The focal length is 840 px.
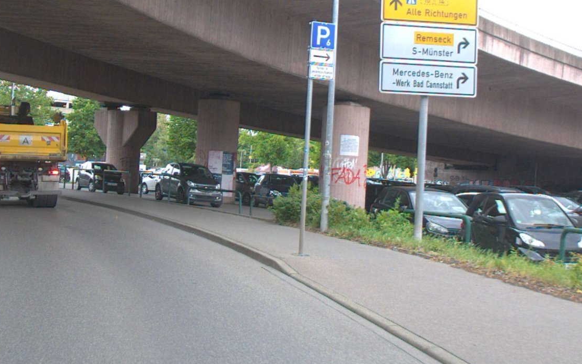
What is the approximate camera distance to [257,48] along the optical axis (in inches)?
1152

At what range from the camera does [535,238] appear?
48.2ft

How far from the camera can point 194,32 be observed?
85.1ft

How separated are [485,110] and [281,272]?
32.2 meters

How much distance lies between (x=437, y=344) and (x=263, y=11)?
23.5 metres

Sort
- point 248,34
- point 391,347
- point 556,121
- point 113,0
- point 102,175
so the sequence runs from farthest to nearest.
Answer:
1. point 556,121
2. point 102,175
3. point 248,34
4. point 113,0
5. point 391,347

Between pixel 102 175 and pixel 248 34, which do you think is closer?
pixel 248 34

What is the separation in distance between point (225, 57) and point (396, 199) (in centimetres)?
1303

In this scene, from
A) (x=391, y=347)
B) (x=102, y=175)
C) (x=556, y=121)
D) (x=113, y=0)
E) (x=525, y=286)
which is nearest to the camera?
(x=391, y=347)

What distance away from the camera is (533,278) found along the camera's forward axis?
37.7ft

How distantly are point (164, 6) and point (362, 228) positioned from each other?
400 inches

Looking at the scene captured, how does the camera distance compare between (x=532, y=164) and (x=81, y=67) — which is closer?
(x=81, y=67)

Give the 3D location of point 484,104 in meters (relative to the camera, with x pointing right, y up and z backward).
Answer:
(9.55, 3.66, -42.36)

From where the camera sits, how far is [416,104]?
38.4 meters

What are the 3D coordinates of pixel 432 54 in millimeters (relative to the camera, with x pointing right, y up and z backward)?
(2803, 2405, -16885)

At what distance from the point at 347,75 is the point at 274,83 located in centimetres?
302

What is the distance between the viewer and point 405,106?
38.1 m

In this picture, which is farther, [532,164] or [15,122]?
[532,164]

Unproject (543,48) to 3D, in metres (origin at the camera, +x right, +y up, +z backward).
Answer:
(11.16, 5.62, -38.03)

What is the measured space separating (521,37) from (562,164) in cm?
3256

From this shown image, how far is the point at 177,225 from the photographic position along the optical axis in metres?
20.5

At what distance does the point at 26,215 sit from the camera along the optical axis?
76.2 ft

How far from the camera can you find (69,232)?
1815 cm
